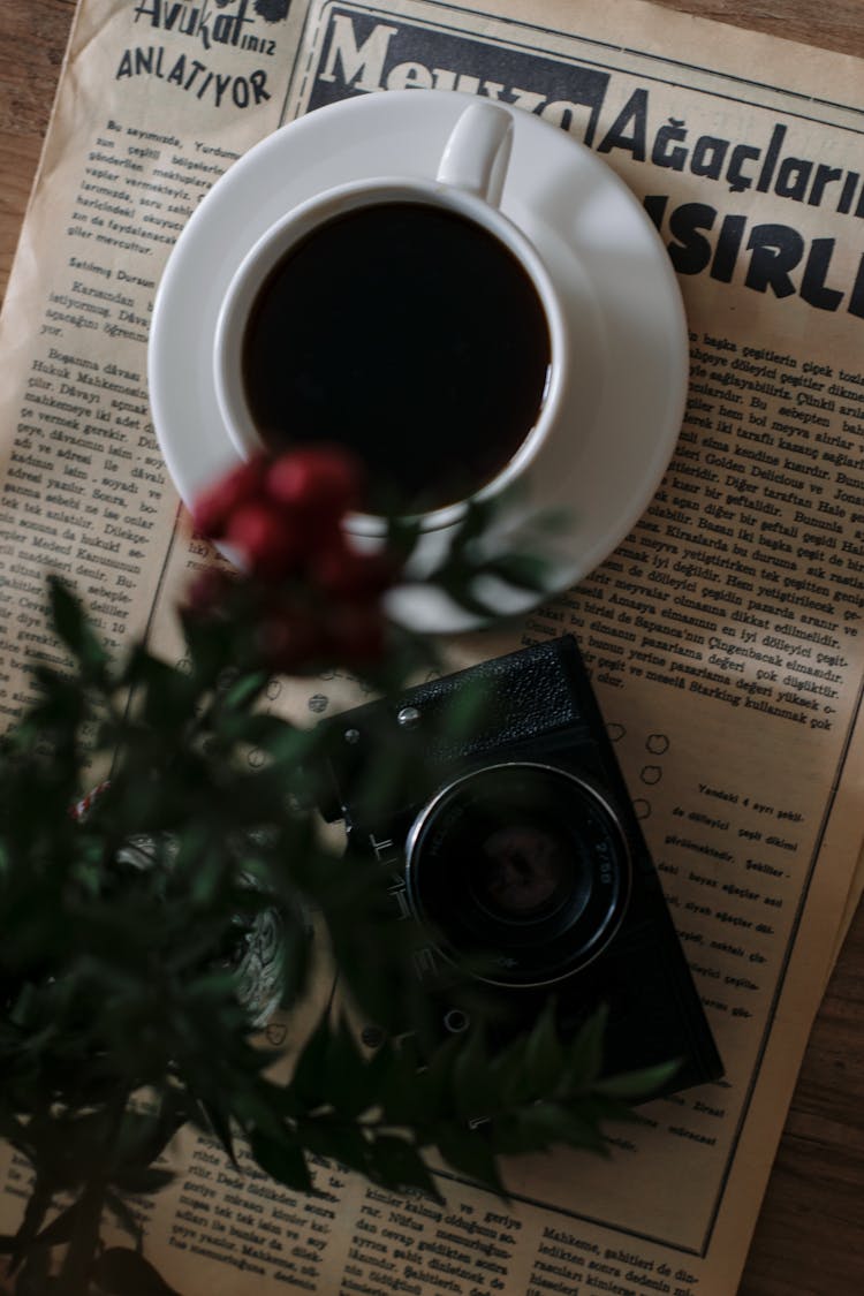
Would you mind estimating how wide the black coffee is? Round it.
Answer: roughly 8 centimetres
I'm wondering whether the white saucer is less wide than 9.3 centimetres. Yes or no?
Answer: No
What's the camera lens's width? Round it.
Answer: About 6 centimetres.
